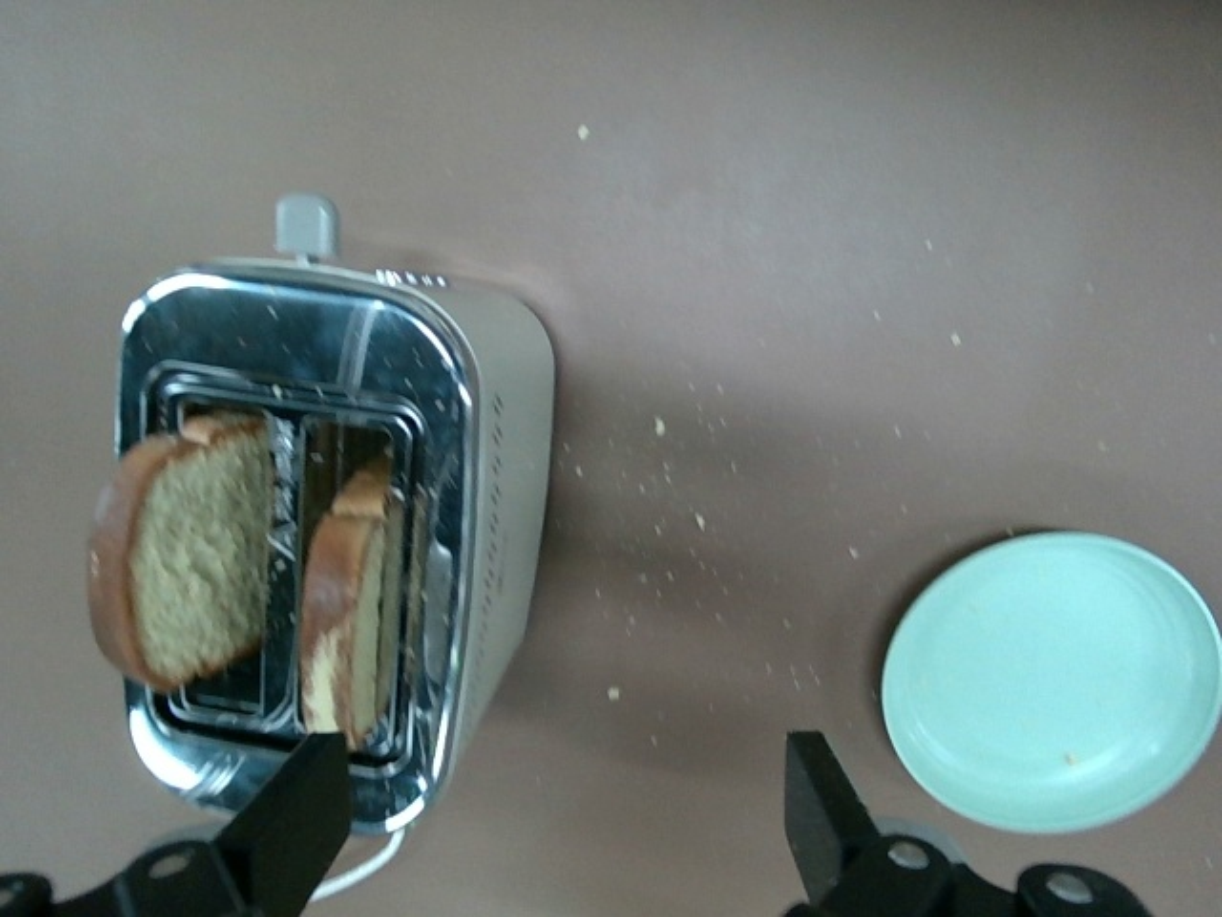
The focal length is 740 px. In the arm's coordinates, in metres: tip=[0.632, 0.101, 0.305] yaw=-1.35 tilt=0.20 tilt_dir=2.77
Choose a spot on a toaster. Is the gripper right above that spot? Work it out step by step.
Toaster: pixel (442, 421)
Going straight down, the gripper lands at: (656, 439)
Offset right in the image ≈ -0.071 m
Offset up in the image ≈ 0.048 m
Image right, in the arm's axes = (cos(yaw), sin(yaw)) = (cos(-1.35), sin(-1.35)) = (0.219, -0.976)
Image up, in the arm's axes = (-sin(yaw), cos(yaw)) = (0.976, 0.219)
Move = offset right × image right + offset up × image up = -0.071 × (0.219, -0.976) + 0.048 × (0.976, 0.219) = (0.031, 0.080) m
Goal = tip + move = (0.632, 0.101) + (0.031, 0.080) = (0.663, 0.181) m
Length of the move = √(0.031² + 0.080²) = 0.086 m
Lined up (within 0.02 m)? 0.086 ≥ 0.02, so no
